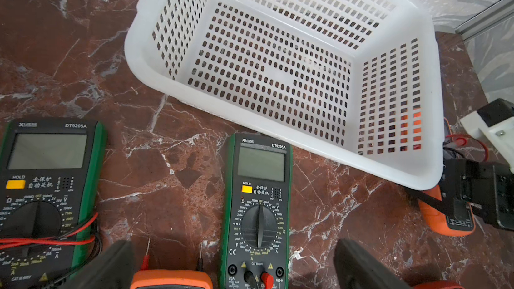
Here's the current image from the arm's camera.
The separation between the fingertips and the green meter at (255, 214) measures 159 mm.
